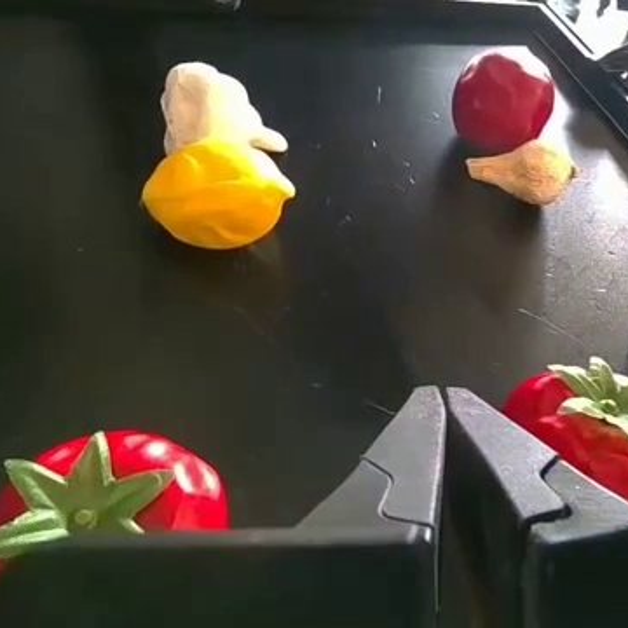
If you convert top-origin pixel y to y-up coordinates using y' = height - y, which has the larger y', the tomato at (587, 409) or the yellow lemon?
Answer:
the yellow lemon
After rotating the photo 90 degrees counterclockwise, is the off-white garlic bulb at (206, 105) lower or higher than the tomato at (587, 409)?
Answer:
lower
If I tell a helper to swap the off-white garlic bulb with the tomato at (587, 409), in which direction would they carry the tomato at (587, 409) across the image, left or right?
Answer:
left
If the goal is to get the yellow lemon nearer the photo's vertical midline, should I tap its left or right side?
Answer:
left
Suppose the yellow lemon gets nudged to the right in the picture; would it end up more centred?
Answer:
yes
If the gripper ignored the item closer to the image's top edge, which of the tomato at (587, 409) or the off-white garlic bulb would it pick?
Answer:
the tomato
